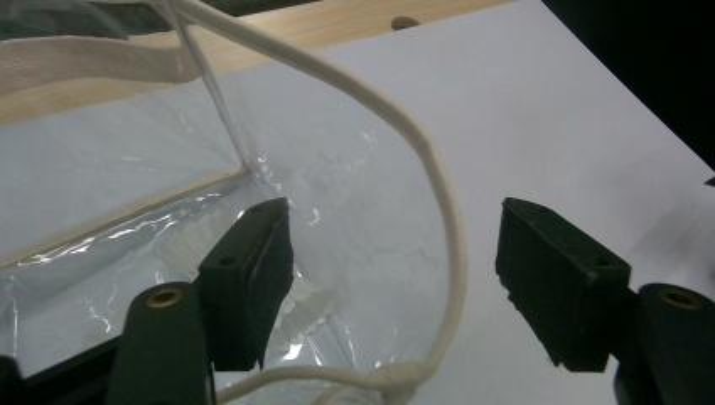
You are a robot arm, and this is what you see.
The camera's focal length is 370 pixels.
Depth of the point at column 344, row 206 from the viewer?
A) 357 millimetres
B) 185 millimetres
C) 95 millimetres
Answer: A)
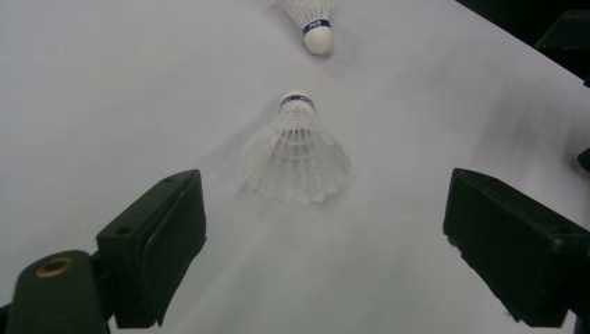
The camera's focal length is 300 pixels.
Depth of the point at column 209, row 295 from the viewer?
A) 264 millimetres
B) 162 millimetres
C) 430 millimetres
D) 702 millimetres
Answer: B)
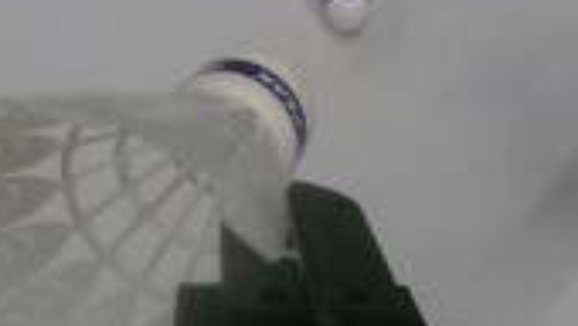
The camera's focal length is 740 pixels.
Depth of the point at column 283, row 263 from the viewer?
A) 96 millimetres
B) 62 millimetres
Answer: A)
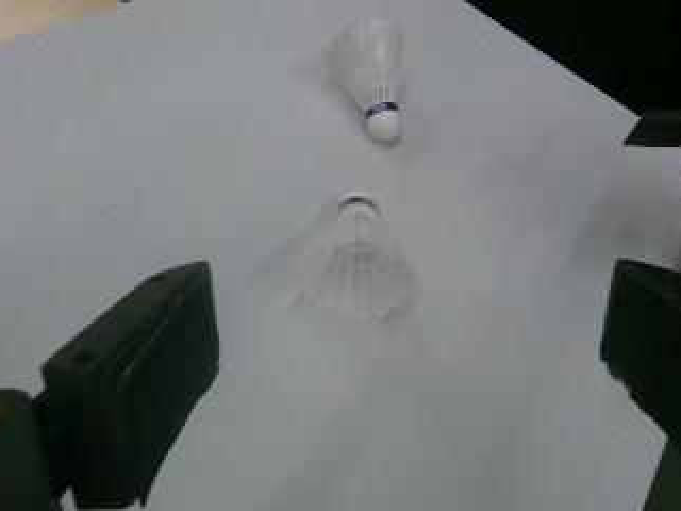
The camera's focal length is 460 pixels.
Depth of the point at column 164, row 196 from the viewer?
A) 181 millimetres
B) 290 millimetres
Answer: B)
